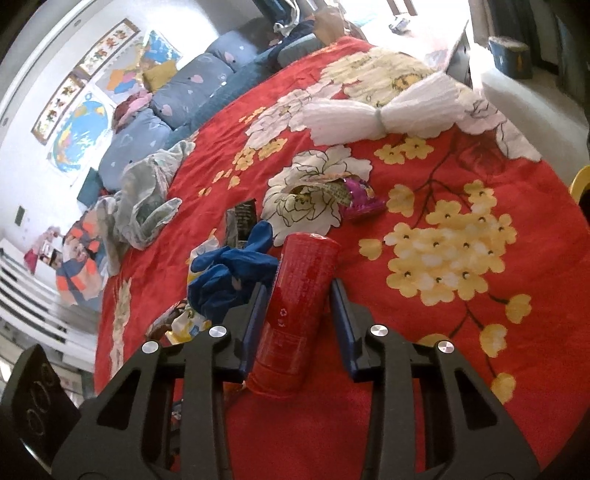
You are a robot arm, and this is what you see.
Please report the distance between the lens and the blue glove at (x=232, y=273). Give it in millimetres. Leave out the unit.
149
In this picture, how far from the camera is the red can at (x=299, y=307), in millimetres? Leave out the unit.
108
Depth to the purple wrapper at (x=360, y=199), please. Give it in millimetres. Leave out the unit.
141
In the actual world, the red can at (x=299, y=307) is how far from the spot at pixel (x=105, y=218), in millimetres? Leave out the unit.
519
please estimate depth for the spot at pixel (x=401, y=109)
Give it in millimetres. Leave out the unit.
149
